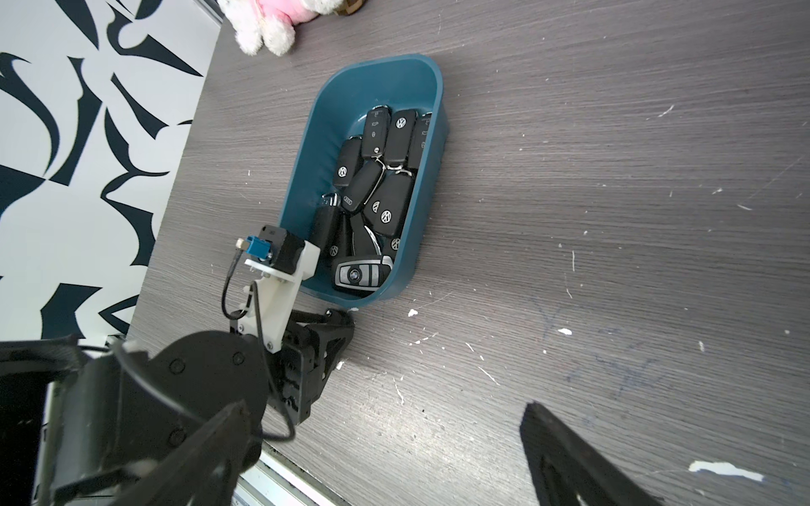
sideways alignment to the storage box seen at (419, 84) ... 2.5 cm to the right.
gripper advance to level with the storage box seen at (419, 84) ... 28.7 cm.
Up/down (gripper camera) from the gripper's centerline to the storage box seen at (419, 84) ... Up.
